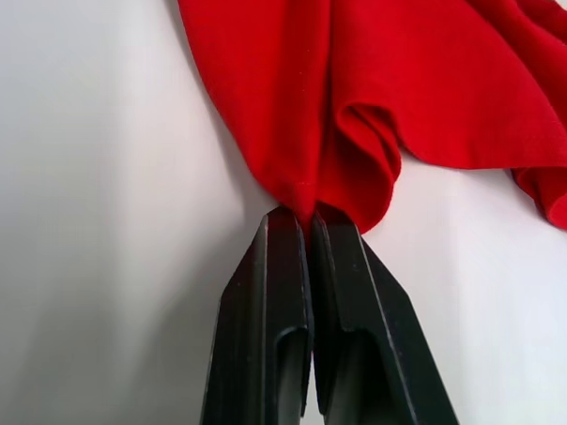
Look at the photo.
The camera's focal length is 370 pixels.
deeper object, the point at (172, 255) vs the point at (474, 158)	the point at (474, 158)
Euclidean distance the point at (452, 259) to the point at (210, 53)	4 inches
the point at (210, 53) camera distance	4 inches
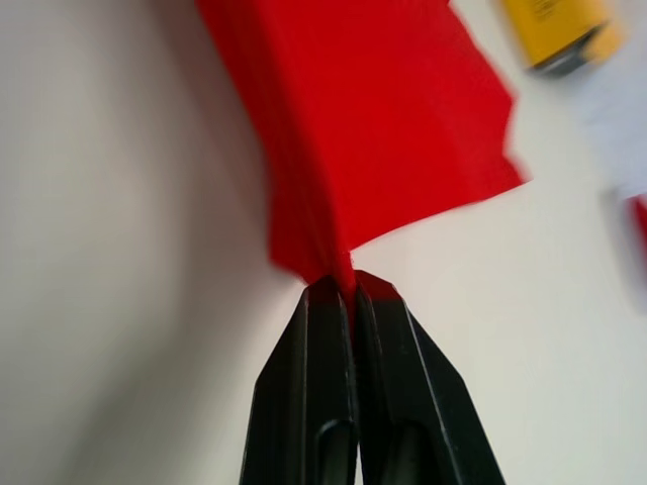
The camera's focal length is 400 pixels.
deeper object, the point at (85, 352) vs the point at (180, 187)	the point at (180, 187)
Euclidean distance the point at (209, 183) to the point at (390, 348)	3 inches
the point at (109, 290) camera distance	4 inches
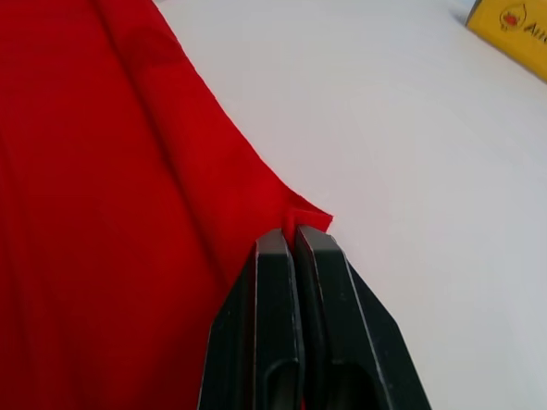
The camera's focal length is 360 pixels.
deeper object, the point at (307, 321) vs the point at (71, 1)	the point at (71, 1)
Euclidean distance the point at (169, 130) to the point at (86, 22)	5 inches
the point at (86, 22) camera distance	8 inches
